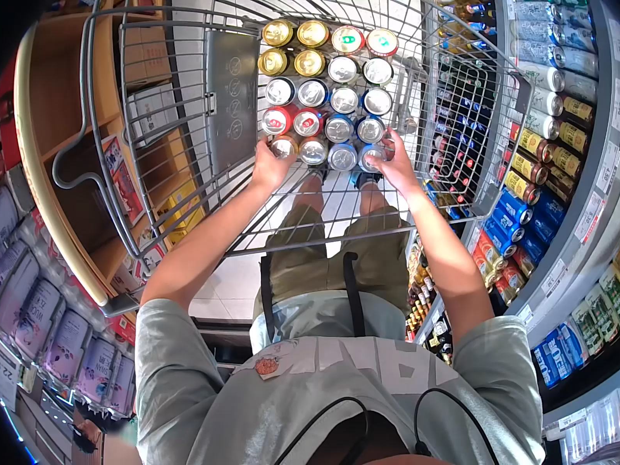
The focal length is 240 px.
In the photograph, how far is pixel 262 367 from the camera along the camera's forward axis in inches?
8.64

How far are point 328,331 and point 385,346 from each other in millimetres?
216

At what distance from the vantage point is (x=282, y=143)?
1.735 feet

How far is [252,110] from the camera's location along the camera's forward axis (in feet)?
1.409

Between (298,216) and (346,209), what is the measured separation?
344mm

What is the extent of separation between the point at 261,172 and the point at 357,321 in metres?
0.351

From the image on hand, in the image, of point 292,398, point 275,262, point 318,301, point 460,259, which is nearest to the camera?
point 292,398

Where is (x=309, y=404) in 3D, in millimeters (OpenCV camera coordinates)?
(-3, 142, 159)

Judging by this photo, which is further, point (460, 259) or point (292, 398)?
point (460, 259)

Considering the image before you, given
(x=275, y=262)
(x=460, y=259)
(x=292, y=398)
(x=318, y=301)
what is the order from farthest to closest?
(x=275, y=262), (x=318, y=301), (x=460, y=259), (x=292, y=398)

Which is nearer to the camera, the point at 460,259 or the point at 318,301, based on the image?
the point at 460,259

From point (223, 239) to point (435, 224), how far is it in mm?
343

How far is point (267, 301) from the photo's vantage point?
0.533 m

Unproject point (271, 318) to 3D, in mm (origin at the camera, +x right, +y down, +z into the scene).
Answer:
(-89, 191, 503)

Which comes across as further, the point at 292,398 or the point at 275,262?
the point at 275,262

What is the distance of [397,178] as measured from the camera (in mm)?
428

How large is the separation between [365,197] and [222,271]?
132.3 centimetres

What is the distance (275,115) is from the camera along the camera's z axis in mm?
442

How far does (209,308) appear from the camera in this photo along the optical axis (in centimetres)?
195.9

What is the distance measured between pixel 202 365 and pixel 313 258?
43.3cm

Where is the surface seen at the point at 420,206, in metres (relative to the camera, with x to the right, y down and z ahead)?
(0.197, -0.049, 0.392)

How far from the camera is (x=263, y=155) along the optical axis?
429 millimetres

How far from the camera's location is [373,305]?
50.3 centimetres
